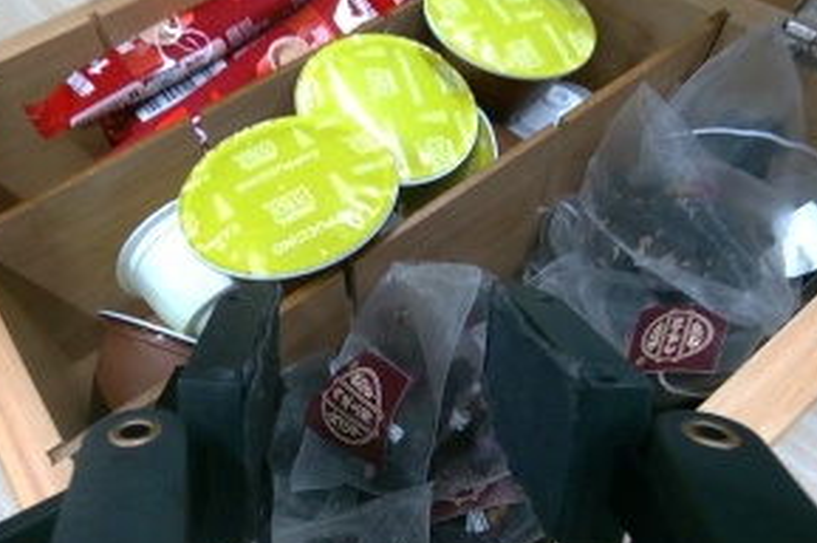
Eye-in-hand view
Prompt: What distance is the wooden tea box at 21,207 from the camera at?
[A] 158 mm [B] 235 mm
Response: [A] 158 mm

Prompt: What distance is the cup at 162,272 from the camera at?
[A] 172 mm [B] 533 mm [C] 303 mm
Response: [A] 172 mm

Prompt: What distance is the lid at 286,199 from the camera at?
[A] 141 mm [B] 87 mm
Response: [A] 141 mm

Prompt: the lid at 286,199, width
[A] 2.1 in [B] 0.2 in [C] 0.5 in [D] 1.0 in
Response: [A] 2.1 in

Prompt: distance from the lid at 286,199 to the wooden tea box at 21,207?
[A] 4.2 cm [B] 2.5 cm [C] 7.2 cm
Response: [C] 7.2 cm

